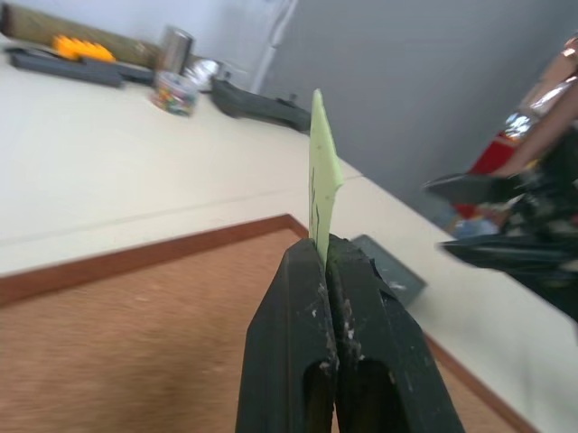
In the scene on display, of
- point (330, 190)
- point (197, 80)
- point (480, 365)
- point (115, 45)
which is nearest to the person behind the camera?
point (330, 190)

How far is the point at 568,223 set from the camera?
238 millimetres

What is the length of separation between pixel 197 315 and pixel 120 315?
4.3 centimetres

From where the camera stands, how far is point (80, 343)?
165 millimetres

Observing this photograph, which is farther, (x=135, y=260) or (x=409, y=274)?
(x=409, y=274)

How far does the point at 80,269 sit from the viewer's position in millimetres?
198

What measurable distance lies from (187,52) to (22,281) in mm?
564

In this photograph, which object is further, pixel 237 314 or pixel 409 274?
pixel 409 274

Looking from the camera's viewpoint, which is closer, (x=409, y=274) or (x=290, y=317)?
(x=290, y=317)

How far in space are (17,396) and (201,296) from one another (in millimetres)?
103

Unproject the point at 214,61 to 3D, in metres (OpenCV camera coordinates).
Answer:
(-0.161, -0.341, 0.757)

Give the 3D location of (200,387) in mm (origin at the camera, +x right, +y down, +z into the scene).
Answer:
(-44, 83, 173)

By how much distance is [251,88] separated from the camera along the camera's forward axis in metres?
0.793

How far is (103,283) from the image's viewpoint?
0.649 ft

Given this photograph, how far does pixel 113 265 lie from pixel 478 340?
0.352m

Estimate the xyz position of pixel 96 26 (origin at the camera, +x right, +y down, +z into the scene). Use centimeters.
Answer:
(-31.5, -31.7, 56.9)

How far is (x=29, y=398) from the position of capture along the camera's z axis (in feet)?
0.453

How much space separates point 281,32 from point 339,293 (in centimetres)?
99.2

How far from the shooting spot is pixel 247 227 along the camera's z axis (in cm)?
31.5

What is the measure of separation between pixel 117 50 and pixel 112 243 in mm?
473

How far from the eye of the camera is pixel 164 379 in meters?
0.169

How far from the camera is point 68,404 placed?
0.466 ft

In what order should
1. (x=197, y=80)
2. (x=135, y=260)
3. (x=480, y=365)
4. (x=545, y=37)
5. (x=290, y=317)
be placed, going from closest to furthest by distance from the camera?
(x=290, y=317)
(x=135, y=260)
(x=480, y=365)
(x=197, y=80)
(x=545, y=37)
